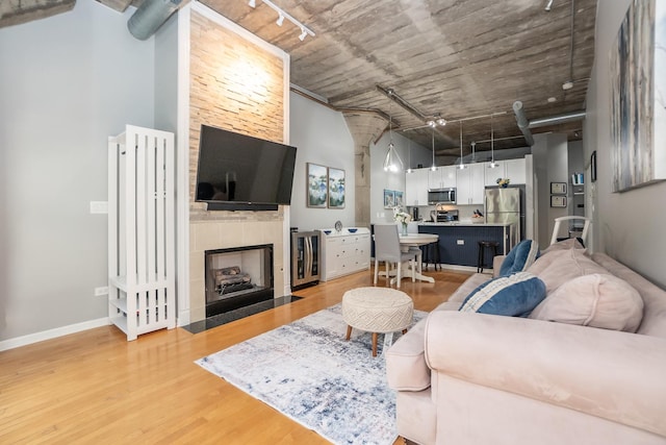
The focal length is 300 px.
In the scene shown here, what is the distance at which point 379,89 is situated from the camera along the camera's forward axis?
5.18 m

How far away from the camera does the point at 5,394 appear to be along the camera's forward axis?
1.91 metres

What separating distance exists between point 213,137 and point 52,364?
2302mm

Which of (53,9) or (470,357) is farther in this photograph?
(53,9)

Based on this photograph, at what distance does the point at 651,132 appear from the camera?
4.64 feet

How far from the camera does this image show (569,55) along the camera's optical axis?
4027 mm

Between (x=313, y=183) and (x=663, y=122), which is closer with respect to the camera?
(x=663, y=122)

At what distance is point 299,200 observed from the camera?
17.1ft

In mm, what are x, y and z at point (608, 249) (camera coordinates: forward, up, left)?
(2814, -250, -2540)

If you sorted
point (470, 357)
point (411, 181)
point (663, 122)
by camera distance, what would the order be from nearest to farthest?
point (470, 357), point (663, 122), point (411, 181)

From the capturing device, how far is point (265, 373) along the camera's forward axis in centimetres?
214

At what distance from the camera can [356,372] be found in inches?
85.0

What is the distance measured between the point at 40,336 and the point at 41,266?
62 centimetres

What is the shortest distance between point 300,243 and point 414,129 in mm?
4627

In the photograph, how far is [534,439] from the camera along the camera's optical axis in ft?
3.40

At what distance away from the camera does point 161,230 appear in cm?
298

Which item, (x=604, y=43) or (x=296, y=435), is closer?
(x=296, y=435)

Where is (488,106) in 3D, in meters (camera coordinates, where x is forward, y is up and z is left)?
(5.95, 2.25, -3.04)

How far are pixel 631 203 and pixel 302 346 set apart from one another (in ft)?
8.36

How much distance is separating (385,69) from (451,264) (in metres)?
3.97

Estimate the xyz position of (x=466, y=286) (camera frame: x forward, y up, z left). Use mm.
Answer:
(2693, -561, -1181)

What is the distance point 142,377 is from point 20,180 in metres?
2.04

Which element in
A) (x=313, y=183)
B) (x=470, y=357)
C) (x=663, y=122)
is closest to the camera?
(x=470, y=357)
